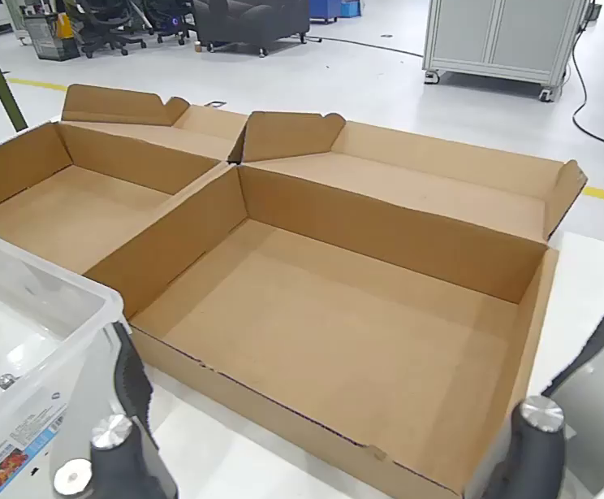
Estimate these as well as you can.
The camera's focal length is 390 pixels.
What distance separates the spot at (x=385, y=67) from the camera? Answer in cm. 301.9 cm
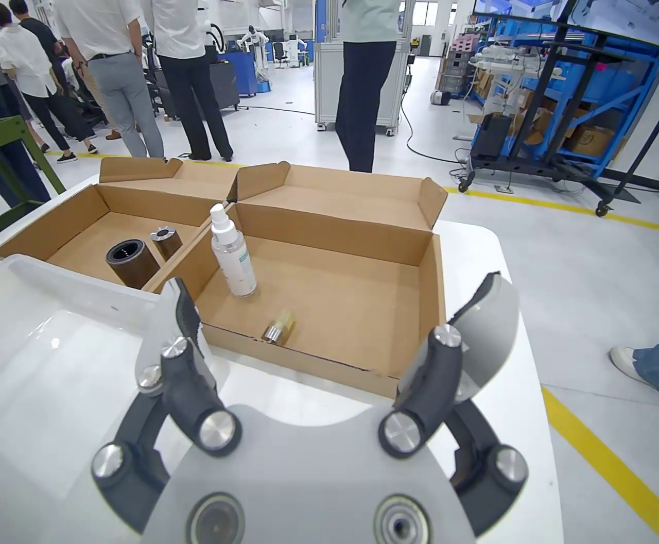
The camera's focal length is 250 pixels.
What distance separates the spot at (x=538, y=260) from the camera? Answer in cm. 122.0 cm
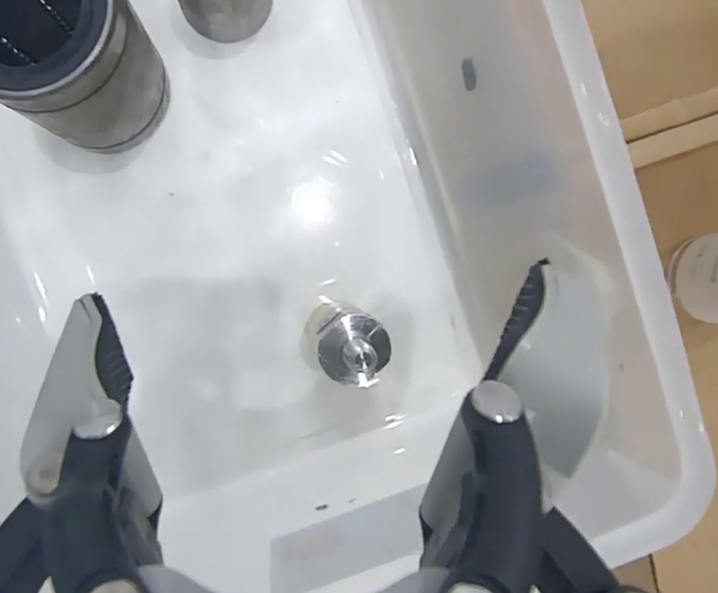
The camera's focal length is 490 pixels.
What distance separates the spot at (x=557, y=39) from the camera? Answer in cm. 11.4 cm
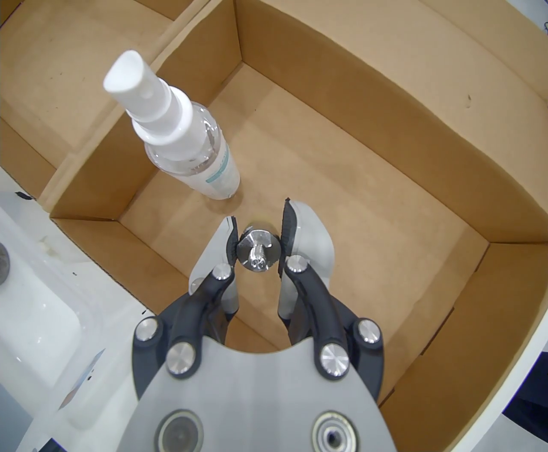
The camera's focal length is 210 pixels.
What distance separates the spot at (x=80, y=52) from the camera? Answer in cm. 20.7 cm
